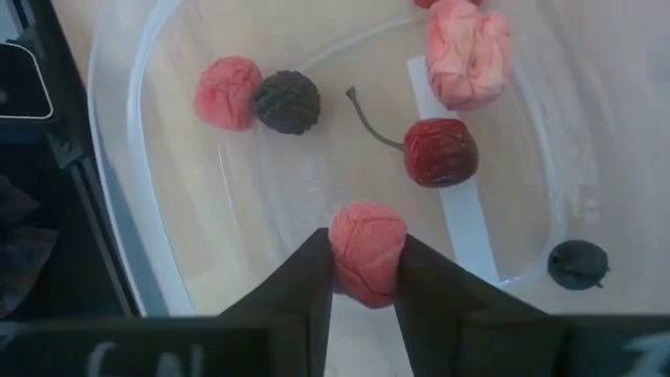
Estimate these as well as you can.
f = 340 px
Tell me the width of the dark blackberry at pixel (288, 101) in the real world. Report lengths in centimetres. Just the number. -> 2.3
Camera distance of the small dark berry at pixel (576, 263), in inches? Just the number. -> 4.1
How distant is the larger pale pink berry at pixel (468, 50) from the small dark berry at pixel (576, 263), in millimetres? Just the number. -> 74
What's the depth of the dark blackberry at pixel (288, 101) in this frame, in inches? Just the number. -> 4.5
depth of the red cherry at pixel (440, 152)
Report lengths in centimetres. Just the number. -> 10.3
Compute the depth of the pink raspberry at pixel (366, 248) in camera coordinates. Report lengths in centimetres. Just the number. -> 8.9
